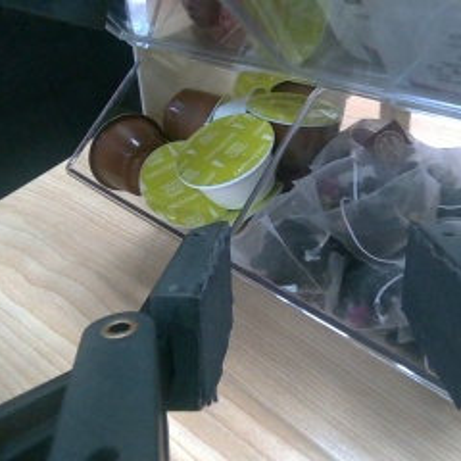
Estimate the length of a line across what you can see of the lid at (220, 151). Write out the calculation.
Actual size ≈ 5.1 cm
Opposite edges: (177, 166), (272, 135)
Size in pixels = √((272 - 177)² + (166 - 135)²) = 100 px
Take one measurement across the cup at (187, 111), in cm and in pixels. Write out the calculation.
Actual size ≈ 3.7 cm
Opposite edges: (166, 133), (207, 92)
Size in pixels = √((207 - 166)² + (133 - 92)²) = 58 px
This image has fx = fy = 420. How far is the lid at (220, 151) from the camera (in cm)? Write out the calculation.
Depth = focal length · actual size / size in pixels = 420 · 5.1 / 100 = 21.4 cm
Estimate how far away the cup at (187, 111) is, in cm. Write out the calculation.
Depth = focal length · actual size / size in pixels = 420 · 3.7 / 58 = 26.8 cm
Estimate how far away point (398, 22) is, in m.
0.129
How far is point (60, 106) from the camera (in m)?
1.067
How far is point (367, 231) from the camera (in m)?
0.178
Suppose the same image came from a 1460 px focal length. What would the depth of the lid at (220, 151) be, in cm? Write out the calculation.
Depth = focal length · actual size / size in pixels = 1460 · 5.1 / 100 = 74.5 cm
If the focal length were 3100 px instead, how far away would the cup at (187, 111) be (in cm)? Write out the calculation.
Depth = focal length · actual size / size in pixels = 3100 · 3.7 / 58 = 197.8 cm
